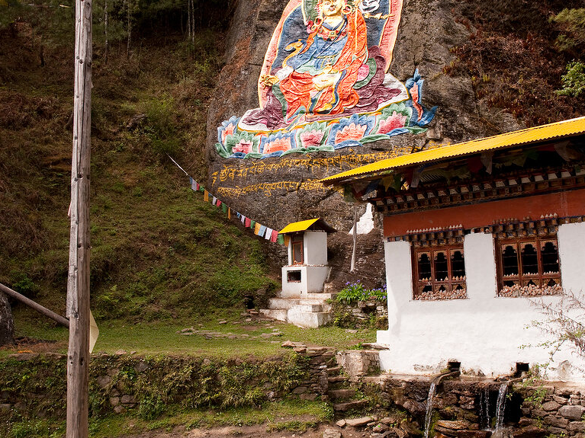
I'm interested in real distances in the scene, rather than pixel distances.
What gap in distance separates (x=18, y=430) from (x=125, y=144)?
1387 cm

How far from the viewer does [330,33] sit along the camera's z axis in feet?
72.9

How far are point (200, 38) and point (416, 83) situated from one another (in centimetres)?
1281

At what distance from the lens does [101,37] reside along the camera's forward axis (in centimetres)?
2507

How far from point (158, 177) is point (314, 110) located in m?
6.36

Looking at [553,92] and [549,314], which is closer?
[549,314]

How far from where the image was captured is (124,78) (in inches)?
1013

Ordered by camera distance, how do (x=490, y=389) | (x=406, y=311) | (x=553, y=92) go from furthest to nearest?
(x=553, y=92) → (x=406, y=311) → (x=490, y=389)

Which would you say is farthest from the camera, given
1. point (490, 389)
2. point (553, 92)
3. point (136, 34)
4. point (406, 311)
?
point (136, 34)

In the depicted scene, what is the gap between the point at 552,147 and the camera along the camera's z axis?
955 centimetres

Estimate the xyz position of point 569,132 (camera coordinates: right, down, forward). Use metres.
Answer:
(4.23, -1.33, 8.91)

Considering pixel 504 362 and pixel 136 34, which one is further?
pixel 136 34

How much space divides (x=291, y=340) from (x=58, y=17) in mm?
16801

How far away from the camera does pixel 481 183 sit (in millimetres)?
10607

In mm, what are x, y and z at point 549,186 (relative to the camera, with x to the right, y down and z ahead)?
(4404, -564, 10019)

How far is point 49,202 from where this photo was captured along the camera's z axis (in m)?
18.5

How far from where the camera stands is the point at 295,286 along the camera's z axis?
17216mm

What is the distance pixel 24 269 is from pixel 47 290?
90 centimetres

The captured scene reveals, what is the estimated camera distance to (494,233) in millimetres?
10634

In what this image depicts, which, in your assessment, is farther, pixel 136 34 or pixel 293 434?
pixel 136 34

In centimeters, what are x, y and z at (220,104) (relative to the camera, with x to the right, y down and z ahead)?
(-298, -471, 2391)

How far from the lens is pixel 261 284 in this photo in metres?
17.7

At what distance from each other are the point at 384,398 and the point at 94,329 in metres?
6.79
